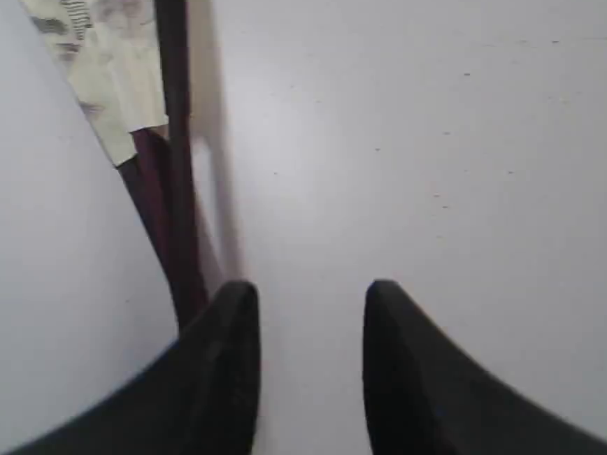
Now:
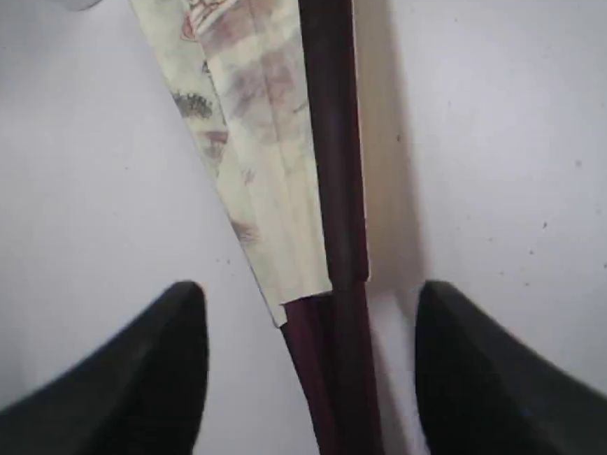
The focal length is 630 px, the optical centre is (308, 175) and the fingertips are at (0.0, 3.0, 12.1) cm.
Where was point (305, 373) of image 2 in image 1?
[144, 186]
